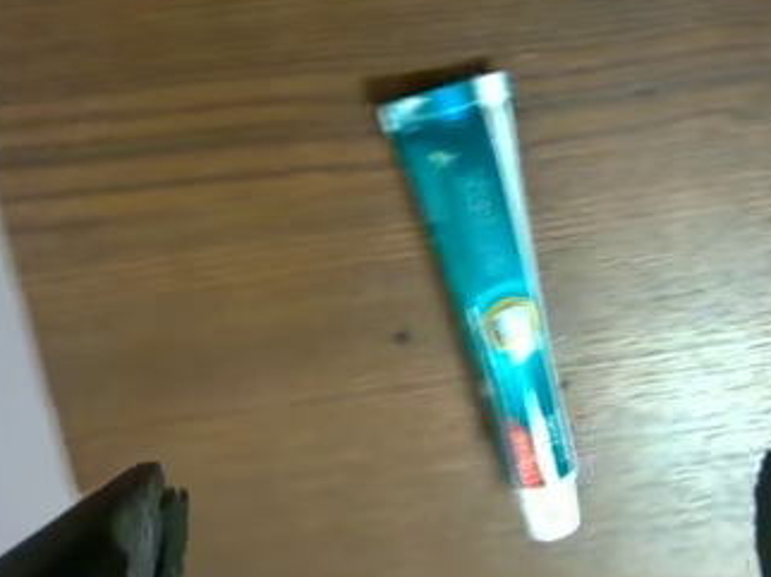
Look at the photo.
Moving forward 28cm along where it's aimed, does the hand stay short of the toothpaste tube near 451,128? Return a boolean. false
